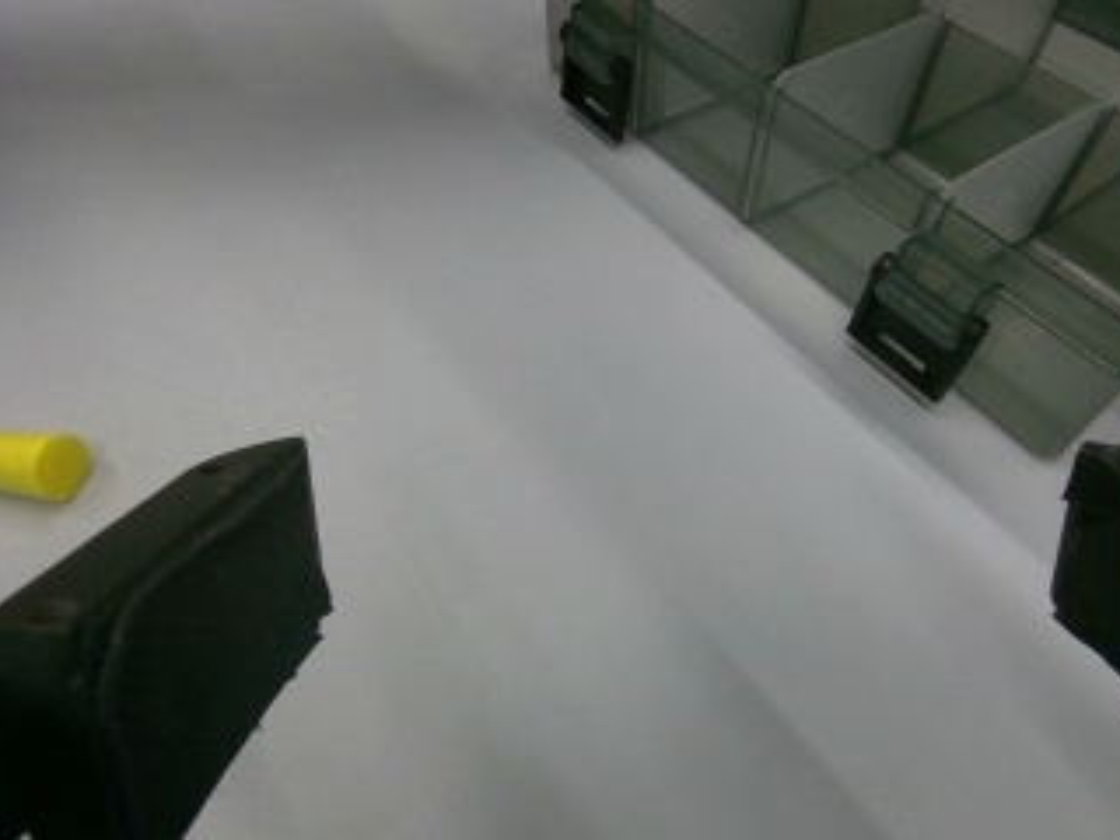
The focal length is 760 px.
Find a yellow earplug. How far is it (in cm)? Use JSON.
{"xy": [33, 463], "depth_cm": 13.9}
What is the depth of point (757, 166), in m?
0.189
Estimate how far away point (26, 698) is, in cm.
5.1
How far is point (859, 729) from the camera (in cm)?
13.1
